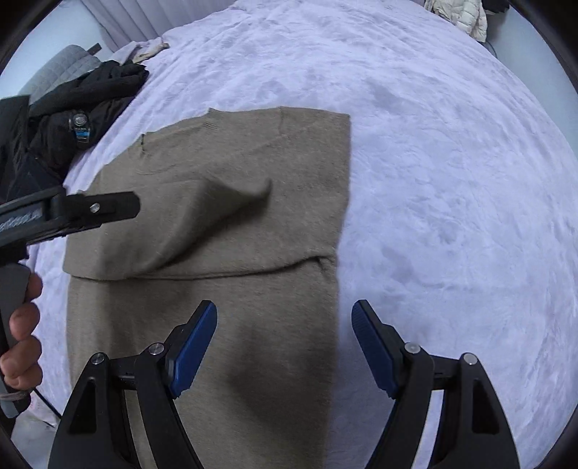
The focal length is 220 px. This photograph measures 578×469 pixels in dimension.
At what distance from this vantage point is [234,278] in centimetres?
18.6

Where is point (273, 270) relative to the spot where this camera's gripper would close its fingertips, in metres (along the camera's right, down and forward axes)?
(-0.010, -0.017, 0.052)

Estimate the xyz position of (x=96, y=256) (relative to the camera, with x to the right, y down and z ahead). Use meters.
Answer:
(-0.250, 0.014, 0.217)

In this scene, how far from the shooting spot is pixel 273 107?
0.795 ft

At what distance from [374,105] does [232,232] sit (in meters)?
0.22

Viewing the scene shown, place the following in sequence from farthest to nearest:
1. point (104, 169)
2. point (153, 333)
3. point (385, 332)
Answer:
point (104, 169)
point (153, 333)
point (385, 332)

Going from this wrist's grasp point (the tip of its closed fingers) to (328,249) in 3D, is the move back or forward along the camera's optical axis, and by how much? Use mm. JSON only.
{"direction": "forward", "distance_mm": 46}

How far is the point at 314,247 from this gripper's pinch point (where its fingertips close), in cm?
6.5

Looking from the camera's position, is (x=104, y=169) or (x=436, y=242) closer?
(x=436, y=242)

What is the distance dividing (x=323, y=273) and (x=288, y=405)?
11.2cm

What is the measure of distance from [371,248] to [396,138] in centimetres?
12.6

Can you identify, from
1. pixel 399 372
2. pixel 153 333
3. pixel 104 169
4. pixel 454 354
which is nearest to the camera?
pixel 399 372

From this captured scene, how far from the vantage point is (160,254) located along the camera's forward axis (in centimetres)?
18.6

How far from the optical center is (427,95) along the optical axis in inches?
7.73

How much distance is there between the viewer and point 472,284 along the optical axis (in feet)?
0.46

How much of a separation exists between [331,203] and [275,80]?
0.23 m

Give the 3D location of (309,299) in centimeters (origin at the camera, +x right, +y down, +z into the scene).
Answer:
(1.9, 4.1, 16.7)

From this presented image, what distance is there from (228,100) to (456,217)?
0.32 meters

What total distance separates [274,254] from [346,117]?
17.1 cm

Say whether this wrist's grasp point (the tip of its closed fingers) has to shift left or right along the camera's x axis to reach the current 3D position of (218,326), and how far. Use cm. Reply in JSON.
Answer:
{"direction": "left", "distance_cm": 5.7}

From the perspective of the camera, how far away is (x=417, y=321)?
5.67 inches

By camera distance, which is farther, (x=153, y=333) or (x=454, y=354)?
(x=153, y=333)

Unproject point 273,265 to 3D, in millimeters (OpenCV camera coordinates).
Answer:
(-9, 16, 181)

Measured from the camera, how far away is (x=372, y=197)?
18.1cm

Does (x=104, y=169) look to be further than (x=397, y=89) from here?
Yes

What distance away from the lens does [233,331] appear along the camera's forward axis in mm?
171

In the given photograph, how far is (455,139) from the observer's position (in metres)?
0.18
